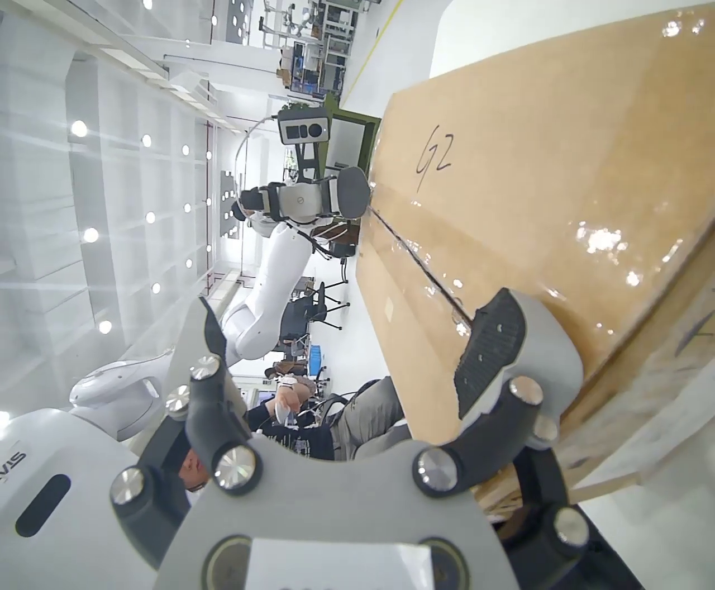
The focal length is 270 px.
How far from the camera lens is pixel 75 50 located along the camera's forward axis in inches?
127.72

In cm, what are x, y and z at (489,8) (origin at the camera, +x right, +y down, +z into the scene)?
(21.6, -40.6, 34.7)

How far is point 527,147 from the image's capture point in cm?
10.5

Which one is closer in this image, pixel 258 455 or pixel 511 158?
pixel 258 455

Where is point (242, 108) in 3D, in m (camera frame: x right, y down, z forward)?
(-2.427, -4.329, 6.315)

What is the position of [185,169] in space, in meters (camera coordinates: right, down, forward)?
(-3.561, -2.672, 5.987)

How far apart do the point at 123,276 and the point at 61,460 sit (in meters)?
5.691

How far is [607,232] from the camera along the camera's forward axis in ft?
0.234

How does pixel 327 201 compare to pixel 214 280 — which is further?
pixel 214 280

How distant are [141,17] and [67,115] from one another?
7.366ft

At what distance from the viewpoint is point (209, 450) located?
0.206 ft

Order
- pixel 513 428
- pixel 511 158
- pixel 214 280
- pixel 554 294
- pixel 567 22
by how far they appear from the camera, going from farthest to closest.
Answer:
pixel 214 280, pixel 567 22, pixel 511 158, pixel 554 294, pixel 513 428

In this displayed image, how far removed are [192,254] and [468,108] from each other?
739.6 cm

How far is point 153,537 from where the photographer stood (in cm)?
5.6

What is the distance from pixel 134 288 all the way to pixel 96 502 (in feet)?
19.519

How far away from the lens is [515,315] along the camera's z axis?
0.244ft

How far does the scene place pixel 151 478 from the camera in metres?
0.061

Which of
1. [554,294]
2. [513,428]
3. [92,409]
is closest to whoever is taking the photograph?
[513,428]

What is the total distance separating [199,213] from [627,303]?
25.204 ft

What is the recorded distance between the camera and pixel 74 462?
30.3cm

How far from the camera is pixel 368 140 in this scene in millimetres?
1592

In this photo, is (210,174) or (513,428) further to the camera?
(210,174)

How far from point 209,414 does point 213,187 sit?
768.1 centimetres
